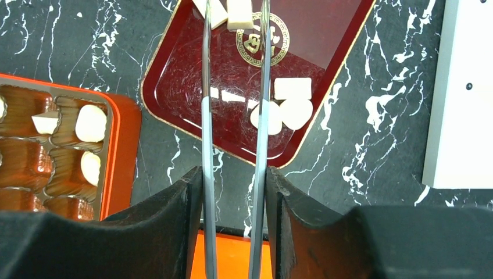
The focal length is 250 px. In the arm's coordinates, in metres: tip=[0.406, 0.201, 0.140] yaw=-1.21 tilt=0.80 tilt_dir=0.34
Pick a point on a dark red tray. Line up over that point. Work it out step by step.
Dark red tray: at (317, 27)
Spot straight below the gripper: (234, 151)
Offset right in the image ≈ 0.086 m
Offset up in the image ≈ 0.128 m
Image right, in the arm's axes = (cos(yaw), sin(yaw)) = (cos(-1.21), sin(-1.21)) = (0.353, -0.936)
Image up, in the arm's axes = (-sin(yaw), cos(yaw)) = (0.936, 0.353)
Move = offset right × image right + offset up × image up = 0.086 × (0.353, -0.936) + 0.128 × (0.936, 0.353) = (0.150, -0.035) m
New position = tip + move = (0.406, 0.201) + (0.150, -0.035) = (0.556, 0.166) m
Distance to move = √(0.150² + (-0.035)²) = 0.154 m
Lined up to begin with (within 0.02 m)? 0.154 ≥ 0.02, so no
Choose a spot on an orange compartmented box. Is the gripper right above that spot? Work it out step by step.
Orange compartmented box: at (53, 168)
Spot straight below the gripper: (234, 151)
Offset right in the image ≈ -0.154 m
Offset up in the image ≈ -0.010 m
Image right, in the arm's axes = (cos(yaw), sin(yaw)) = (cos(-1.21), sin(-1.21)) = (0.353, -0.936)
Image up, in the arm's axes = (-sin(yaw), cos(yaw)) = (0.936, 0.353)
Move = offset right × image right + offset up × image up = -0.154 × (0.353, -0.936) + (-0.010) × (0.936, 0.353) = (-0.064, 0.141) m
New position = tip + move = (0.406, 0.201) + (-0.064, 0.141) = (0.342, 0.342) m
Distance to move = √((-0.064)² + 0.141²) = 0.155 m
Lined up (within 0.02 m)? 0.155 ≥ 0.02, so no
